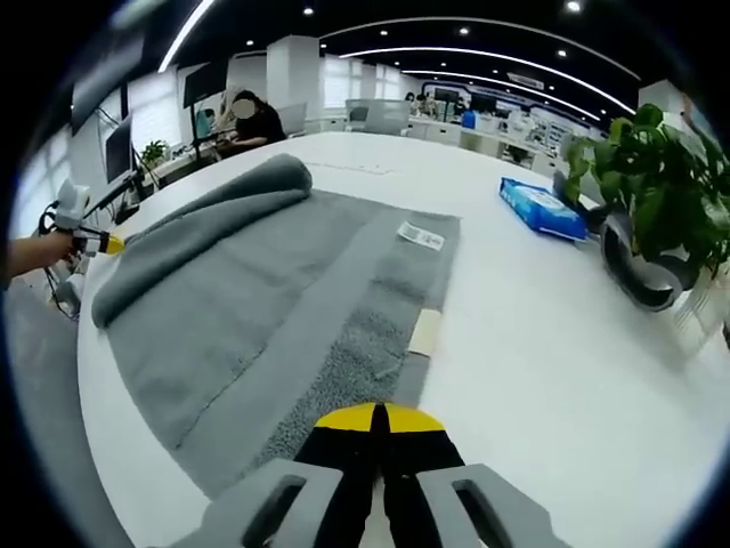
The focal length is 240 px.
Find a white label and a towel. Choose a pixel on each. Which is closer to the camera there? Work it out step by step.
White label: at (421, 235), depth ≈ 24.5 cm
Towel: at (252, 309), depth ≈ 16.5 cm
Depths: 16.5 < 24.5
Closer: towel
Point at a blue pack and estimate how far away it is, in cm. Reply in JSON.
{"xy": [545, 207], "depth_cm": 27.5}
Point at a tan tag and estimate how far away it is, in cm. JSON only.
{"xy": [426, 331], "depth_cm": 15.8}
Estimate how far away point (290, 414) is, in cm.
10.6
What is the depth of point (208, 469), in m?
0.08
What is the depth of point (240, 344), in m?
0.14
